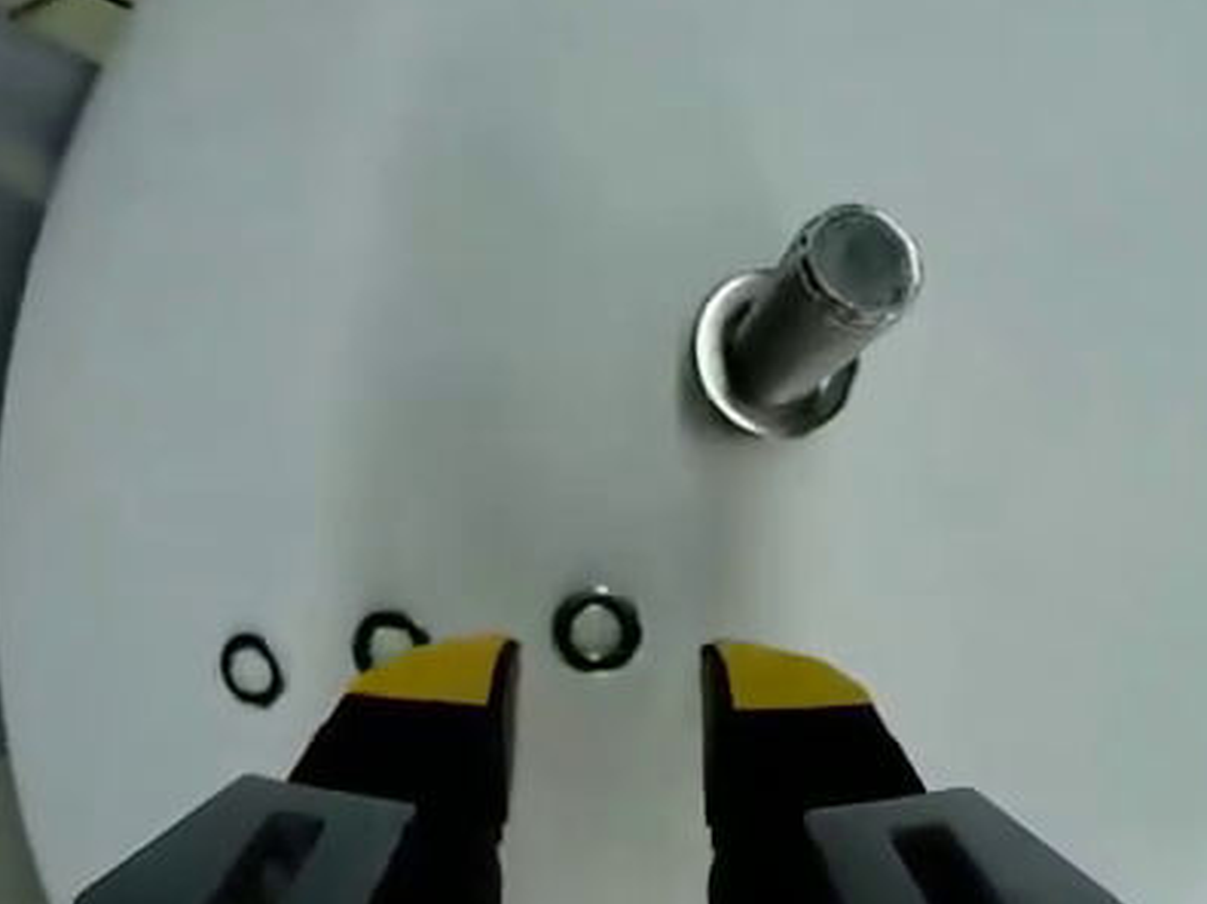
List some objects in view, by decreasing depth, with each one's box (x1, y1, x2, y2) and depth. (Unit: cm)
- black rubber ring: [351, 611, 431, 672]; 13.2 cm
- metal bolt: [694, 205, 923, 437]; 10.4 cm

